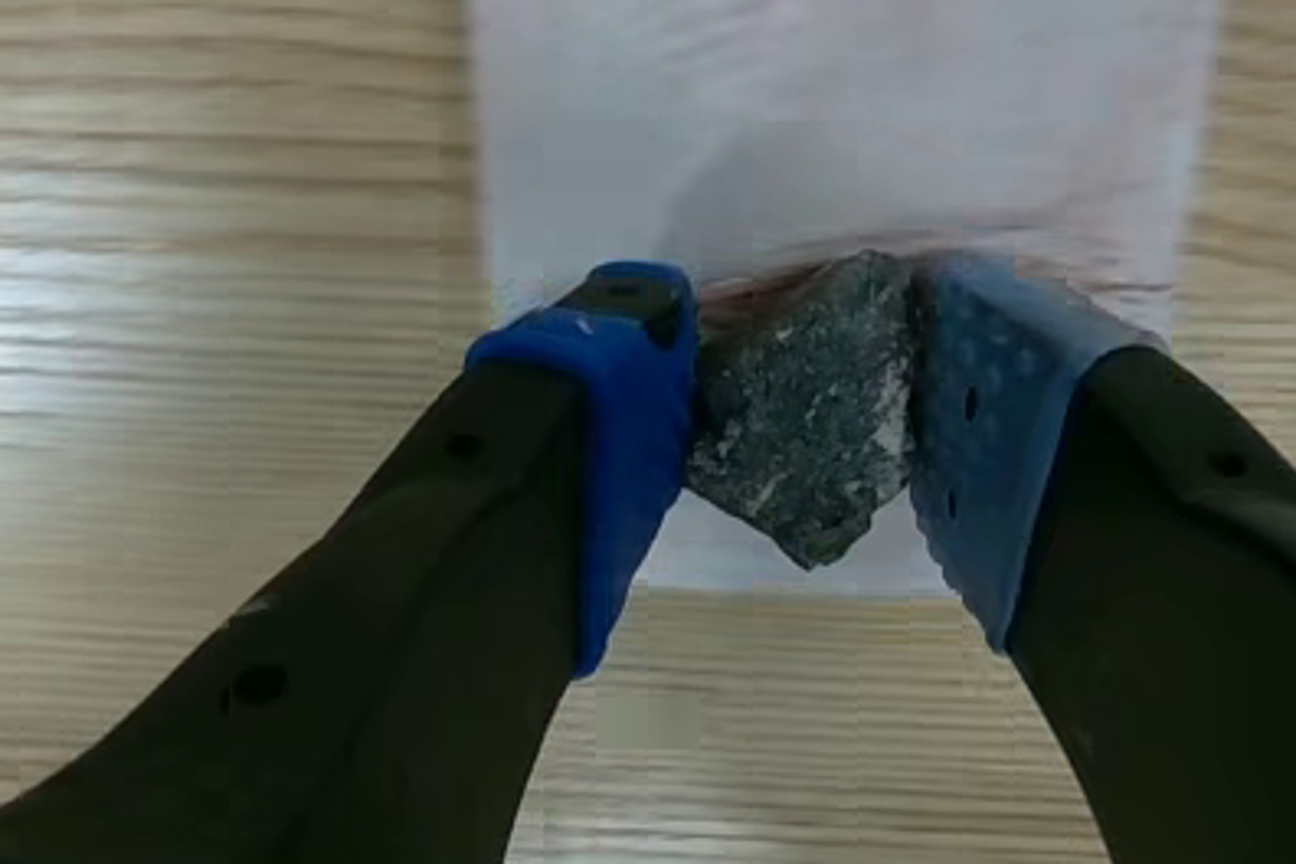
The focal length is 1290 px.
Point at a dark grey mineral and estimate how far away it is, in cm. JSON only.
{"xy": [803, 384], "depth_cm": 12.7}
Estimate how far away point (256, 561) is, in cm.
14.6
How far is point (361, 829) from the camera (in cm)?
7.3
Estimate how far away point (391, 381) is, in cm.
13.6
